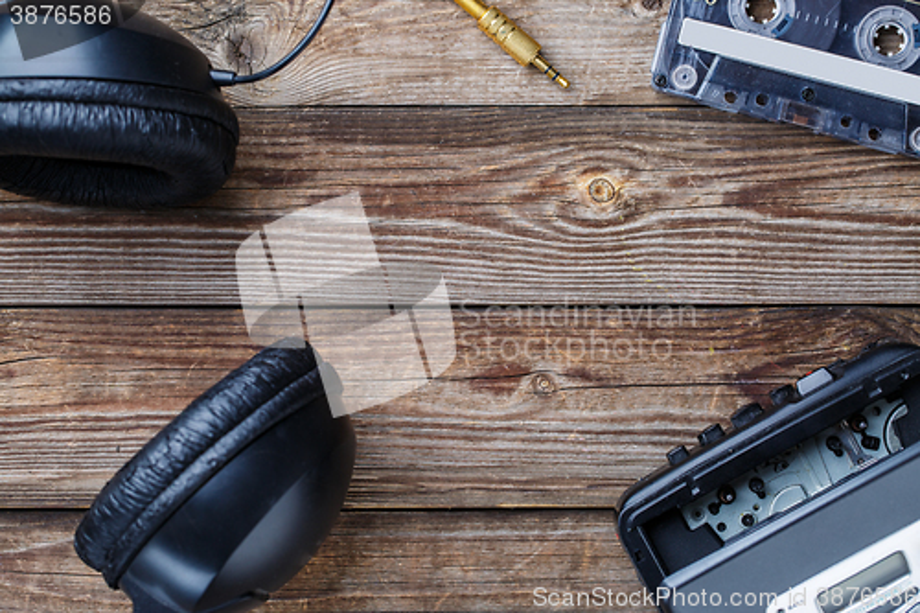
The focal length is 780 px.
From where the picture was taken, the surface at (392, 435) is about 0.317 m away.
From where the picture was taken, the headphone ear cup at (199, 455) is about 0.236 m away.
From where the picture was taken, the surface at (497, 45) is about 0.312 m away.
From where the picture was taken, the surface at (541, 28) is about 0.312 m away.
From where the picture was taken, the surface at (433, 297) is about 0.314 m away.
